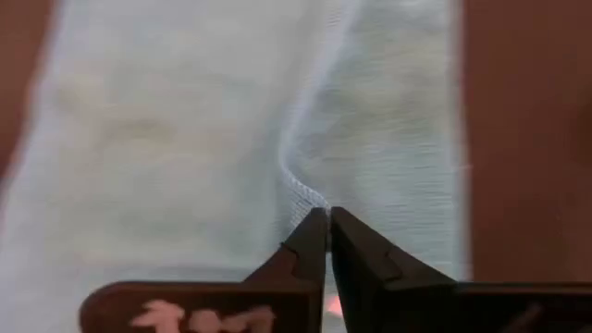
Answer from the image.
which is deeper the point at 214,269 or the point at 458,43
point at 458,43
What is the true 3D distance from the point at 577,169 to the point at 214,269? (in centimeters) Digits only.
18.5
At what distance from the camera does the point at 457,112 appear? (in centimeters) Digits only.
15.1
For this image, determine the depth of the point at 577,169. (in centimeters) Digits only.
15.0
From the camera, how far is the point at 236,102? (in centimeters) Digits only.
14.6
